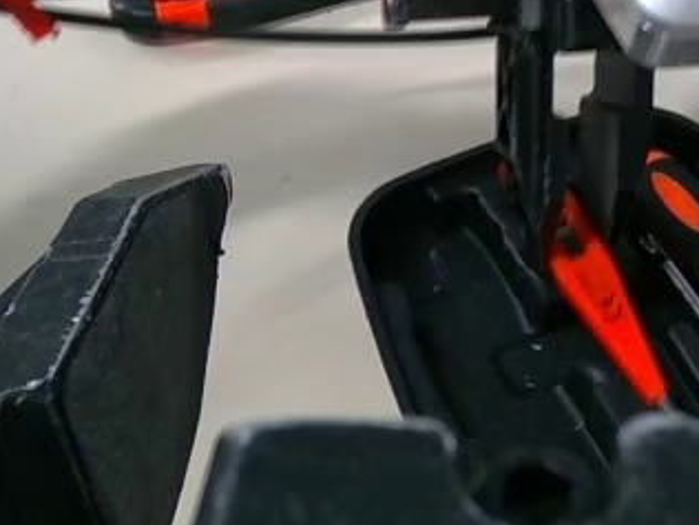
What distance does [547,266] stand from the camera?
0.269 meters

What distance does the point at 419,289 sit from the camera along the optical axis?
11.24 inches

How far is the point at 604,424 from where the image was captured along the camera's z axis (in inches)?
9.40

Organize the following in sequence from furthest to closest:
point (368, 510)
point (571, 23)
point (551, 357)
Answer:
point (551, 357) → point (571, 23) → point (368, 510)

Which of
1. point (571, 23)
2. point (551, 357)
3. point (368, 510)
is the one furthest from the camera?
point (551, 357)

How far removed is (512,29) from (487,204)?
0.075 meters

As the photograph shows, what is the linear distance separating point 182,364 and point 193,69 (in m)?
0.327

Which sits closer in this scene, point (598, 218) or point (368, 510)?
point (368, 510)

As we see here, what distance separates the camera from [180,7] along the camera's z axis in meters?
0.400

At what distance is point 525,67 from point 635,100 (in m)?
0.037

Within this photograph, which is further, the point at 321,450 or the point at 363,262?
the point at 363,262

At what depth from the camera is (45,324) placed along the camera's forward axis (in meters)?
0.065

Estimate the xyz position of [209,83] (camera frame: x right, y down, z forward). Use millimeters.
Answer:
(-60, -78, 386)

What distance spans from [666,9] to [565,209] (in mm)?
111

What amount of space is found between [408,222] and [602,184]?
68 millimetres

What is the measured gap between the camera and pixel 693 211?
27.5 centimetres

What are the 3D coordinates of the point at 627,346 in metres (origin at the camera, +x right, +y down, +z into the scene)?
(0.081, 0.025, 0.250)

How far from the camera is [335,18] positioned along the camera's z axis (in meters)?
0.412

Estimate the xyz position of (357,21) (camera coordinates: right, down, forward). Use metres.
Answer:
(0.004, -0.114, 0.408)

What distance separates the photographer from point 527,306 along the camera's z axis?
274 mm

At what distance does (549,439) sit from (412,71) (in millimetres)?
189

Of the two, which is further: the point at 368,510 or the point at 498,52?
the point at 498,52

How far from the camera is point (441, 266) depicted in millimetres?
291
